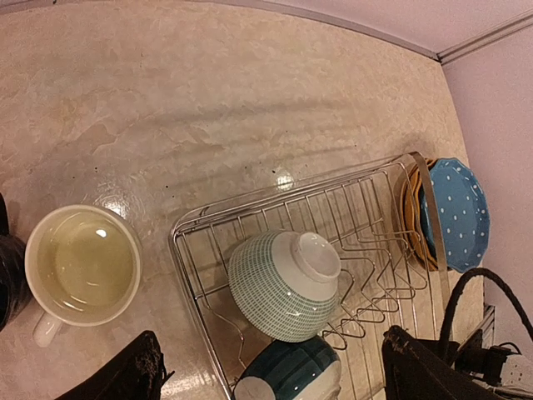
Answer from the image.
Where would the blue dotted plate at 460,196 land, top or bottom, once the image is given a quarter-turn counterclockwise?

top

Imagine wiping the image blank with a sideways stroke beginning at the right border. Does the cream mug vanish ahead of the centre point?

no

